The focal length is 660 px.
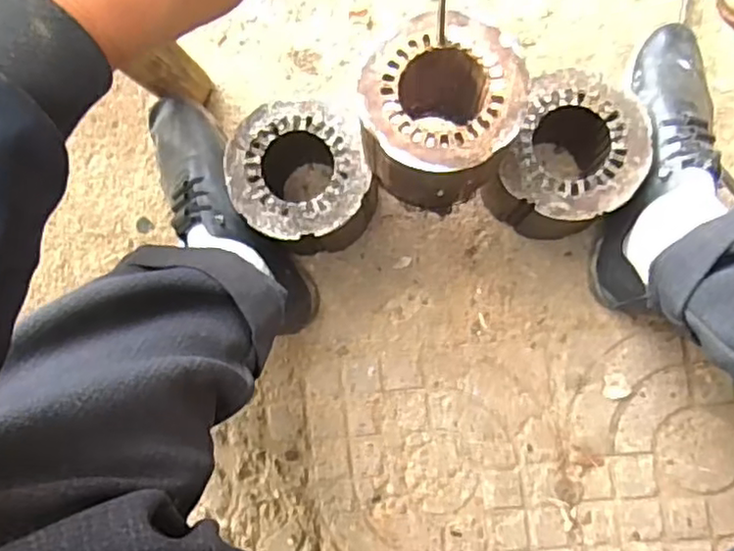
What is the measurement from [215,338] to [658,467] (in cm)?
45.4

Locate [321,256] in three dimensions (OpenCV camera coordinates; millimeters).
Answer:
(-48, -20, 690)

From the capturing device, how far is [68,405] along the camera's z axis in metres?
0.318

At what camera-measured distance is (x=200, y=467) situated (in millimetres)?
383

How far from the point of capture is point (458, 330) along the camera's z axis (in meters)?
0.678

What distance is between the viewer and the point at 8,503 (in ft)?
0.848

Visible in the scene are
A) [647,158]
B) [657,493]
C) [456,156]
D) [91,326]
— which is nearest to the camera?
[91,326]

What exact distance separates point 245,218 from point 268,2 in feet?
0.942

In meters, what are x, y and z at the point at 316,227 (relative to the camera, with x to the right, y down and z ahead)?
(-0.045, -0.042, 0.581)

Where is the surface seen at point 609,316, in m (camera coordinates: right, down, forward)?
(0.240, 0.040, 0.671)

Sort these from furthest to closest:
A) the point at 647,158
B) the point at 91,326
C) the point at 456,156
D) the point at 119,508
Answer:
the point at 647,158, the point at 456,156, the point at 91,326, the point at 119,508

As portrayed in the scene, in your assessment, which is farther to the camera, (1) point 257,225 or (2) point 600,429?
(2) point 600,429

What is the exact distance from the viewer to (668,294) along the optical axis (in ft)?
1.724

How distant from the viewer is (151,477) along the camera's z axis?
1.136 ft

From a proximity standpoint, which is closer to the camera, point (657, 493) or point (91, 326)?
point (91, 326)

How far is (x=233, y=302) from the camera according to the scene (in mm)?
513

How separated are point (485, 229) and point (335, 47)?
0.255 m

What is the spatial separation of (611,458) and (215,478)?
39.7 cm

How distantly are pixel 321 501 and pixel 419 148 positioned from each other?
1.249 feet

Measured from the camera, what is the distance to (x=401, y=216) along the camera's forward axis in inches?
27.33

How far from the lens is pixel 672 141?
1.932ft

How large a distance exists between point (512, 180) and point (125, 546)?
432 mm

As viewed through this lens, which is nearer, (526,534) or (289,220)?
(289,220)
